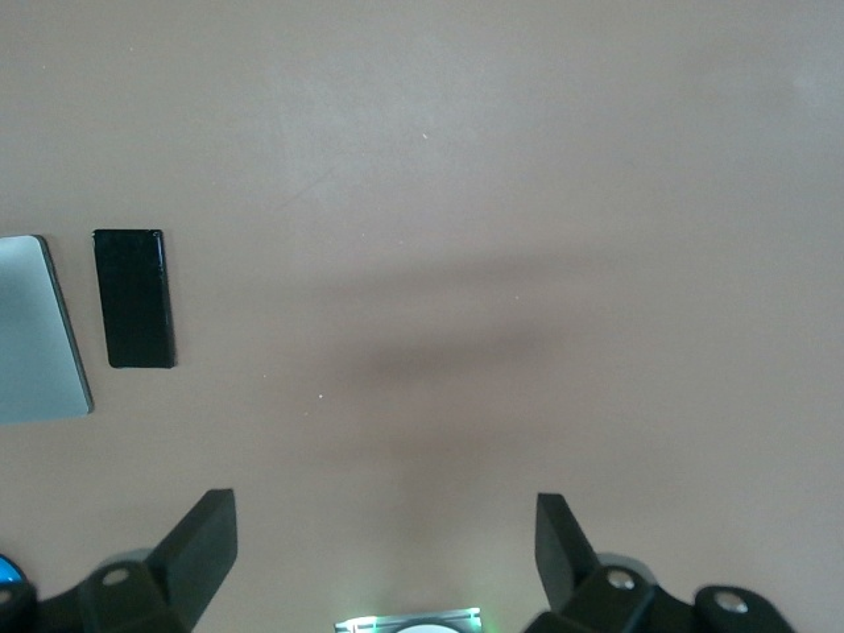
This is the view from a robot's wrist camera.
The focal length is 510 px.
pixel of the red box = no red box in view
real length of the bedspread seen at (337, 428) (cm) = not in this picture
